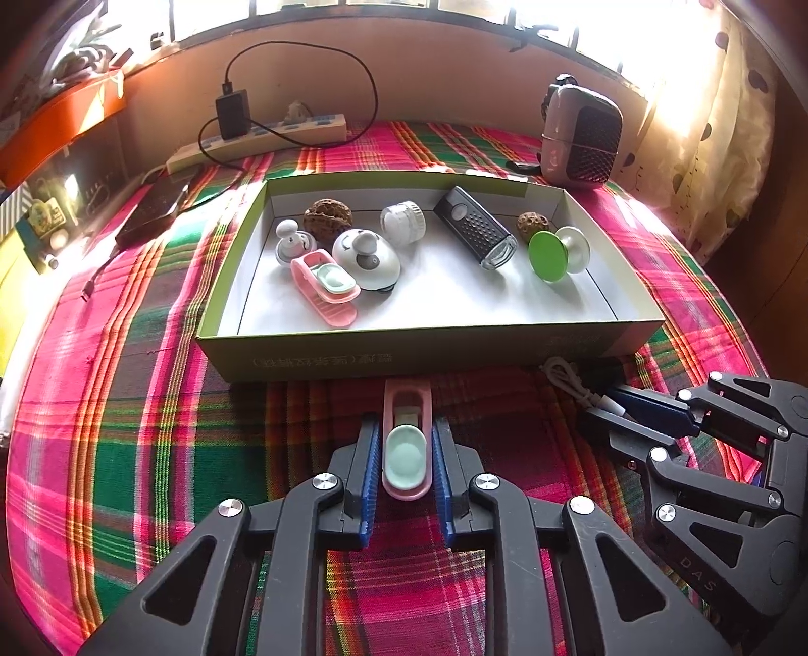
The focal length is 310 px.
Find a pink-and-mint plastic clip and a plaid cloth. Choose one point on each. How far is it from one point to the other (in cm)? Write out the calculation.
Pink-and-mint plastic clip: at (408, 399), depth ≈ 11.8 cm
Plaid cloth: at (150, 470), depth ≈ 10.2 cm
Difference across the image ≈ 12.9 cm
Depth difference = 11.8 - 10.2 = 1.6 cm
Total distance = √(difference across the image² + depth difference²) = √(12.9² + 1.6²) = 13.0 cm
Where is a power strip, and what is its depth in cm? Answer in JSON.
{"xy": [318, 130], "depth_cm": 31.5}
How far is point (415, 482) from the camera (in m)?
0.098
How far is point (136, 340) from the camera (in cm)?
14.3
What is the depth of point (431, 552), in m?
0.099
